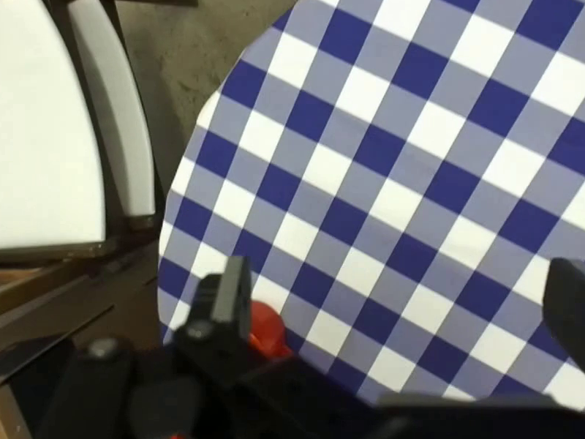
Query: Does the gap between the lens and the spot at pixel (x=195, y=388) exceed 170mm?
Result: No
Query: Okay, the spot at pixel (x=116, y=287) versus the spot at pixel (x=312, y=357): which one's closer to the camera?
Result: The spot at pixel (x=312, y=357)
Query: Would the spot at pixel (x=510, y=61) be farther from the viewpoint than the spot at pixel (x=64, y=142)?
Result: No
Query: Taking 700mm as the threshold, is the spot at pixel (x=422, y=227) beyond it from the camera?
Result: No
